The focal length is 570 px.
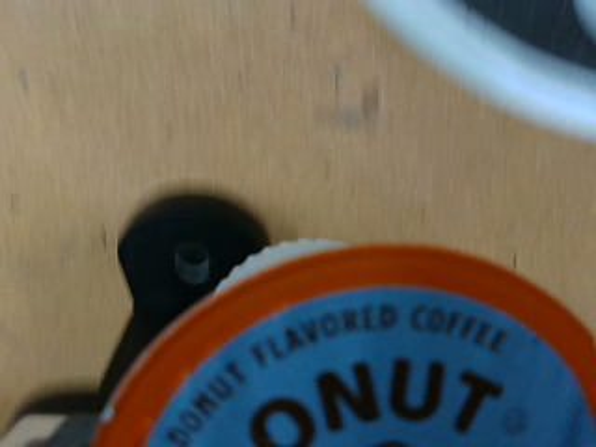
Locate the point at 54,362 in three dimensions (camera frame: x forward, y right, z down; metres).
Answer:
(0.590, -0.260, 0.144)

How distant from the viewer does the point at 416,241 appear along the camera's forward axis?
462 mm

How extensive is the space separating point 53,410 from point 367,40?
0.278 metres

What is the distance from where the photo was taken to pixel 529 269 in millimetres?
470

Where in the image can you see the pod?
(352,364)

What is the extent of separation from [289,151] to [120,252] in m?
0.158

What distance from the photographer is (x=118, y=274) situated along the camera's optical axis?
0.507 metres

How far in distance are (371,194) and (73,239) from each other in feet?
0.836

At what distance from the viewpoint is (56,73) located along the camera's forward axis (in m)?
0.397

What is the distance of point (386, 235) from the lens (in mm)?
460

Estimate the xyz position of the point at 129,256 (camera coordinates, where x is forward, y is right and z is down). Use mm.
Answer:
(450, -140, 26)

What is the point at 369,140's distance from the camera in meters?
0.410

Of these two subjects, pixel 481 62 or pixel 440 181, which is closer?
pixel 481 62

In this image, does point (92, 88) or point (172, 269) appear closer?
point (92, 88)

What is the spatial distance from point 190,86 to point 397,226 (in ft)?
0.623

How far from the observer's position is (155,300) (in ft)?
1.577

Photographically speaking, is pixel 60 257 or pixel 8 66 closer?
pixel 8 66

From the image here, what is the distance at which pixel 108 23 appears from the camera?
1.225ft
